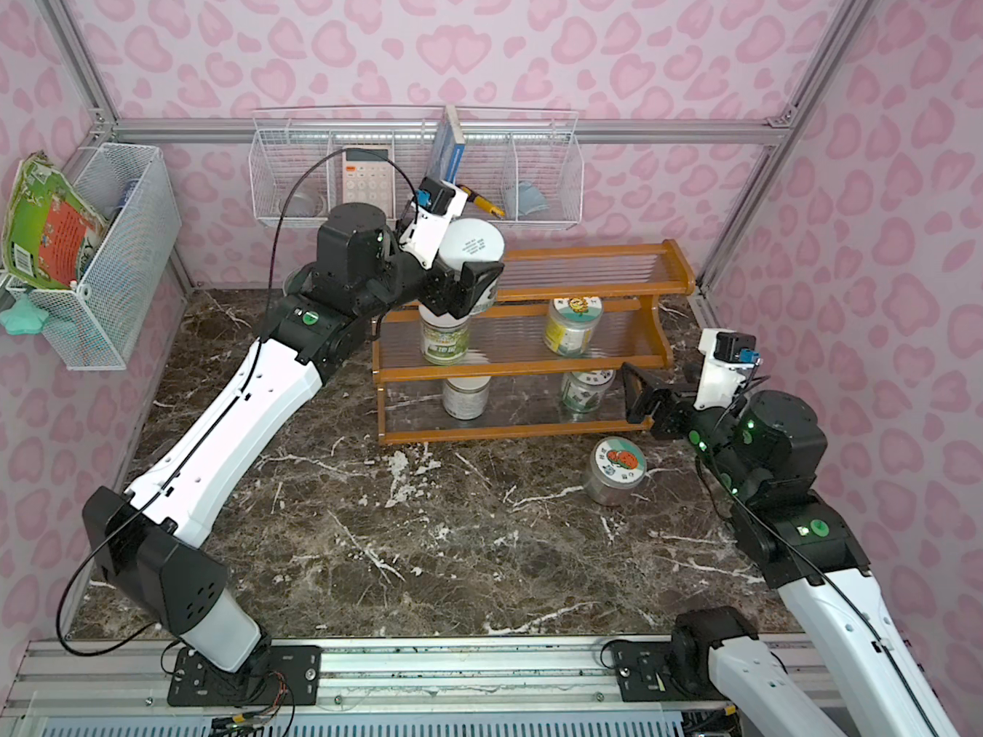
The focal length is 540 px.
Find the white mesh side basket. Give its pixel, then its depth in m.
(96, 323), 0.742 m
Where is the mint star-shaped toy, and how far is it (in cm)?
(24, 316), 63.9 cm
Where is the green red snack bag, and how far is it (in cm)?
(51, 235), 75.5 cm
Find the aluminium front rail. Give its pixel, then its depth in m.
(543, 686), 0.741 m
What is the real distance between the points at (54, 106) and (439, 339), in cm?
69.5
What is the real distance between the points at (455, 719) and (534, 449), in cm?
42.5
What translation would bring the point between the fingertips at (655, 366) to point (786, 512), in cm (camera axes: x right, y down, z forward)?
3.4, 12.4, -20.3
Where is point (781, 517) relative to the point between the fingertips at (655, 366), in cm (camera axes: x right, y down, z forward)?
2.5, 12.7, -20.9
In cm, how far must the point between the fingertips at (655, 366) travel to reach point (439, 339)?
31.1
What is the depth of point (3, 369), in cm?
74.4
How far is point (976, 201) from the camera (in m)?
0.681
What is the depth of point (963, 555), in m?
0.703
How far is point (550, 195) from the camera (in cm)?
103.8
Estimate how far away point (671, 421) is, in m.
0.629
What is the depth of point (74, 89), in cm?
88.6
